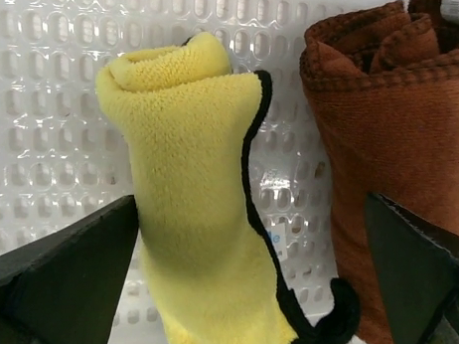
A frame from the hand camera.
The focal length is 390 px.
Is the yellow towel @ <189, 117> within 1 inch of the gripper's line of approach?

nope

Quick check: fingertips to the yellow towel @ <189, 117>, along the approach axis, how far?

~0.6 centimetres

